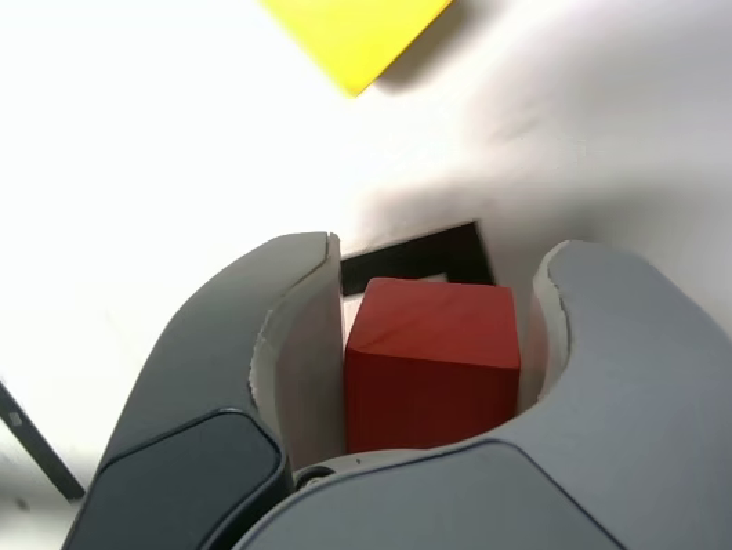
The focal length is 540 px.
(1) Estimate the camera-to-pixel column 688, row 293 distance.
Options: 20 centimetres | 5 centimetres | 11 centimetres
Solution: 20 centimetres
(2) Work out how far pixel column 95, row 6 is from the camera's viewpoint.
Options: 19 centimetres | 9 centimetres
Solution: 19 centimetres
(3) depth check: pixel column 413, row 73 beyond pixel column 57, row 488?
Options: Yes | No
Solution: No
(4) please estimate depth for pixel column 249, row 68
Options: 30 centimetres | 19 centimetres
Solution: 19 centimetres
